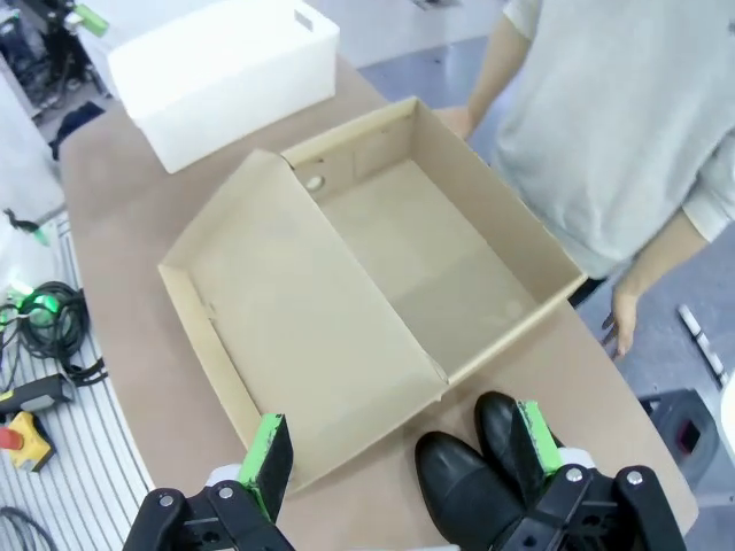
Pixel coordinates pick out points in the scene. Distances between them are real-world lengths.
- Say how far the spot at pixel x=625, y=358 is from the spot at pixel x=249, y=211.
- About 149.6 centimeters apart.
- Say how far the spot at pixel x=349, y=114 is from the spot at pixel x=338, y=514.
- About 62.1 centimeters apart.
- Say how far the spot at pixel x=520, y=134 is from the spot at pixel x=430, y=482.
- About 53.4 centimeters apart.
- Checking: how far is the spot at pixel x=520, y=134 from my camera right now?
- Estimated at 61.5 centimeters.
- Depth estimate for the spot at pixel x=338, y=514, please.
- 42.9 centimeters, roughly.
- how much deeper in the frame is the spot at pixel x=249, y=211 than the spot at pixel x=430, y=482
- Roughly 7.7 centimeters farther from the camera.
- Tell me: the spot at pixel x=349, y=114 or the spot at pixel x=625, y=358, which is nearer the camera?
- That's the spot at pixel x=349, y=114.
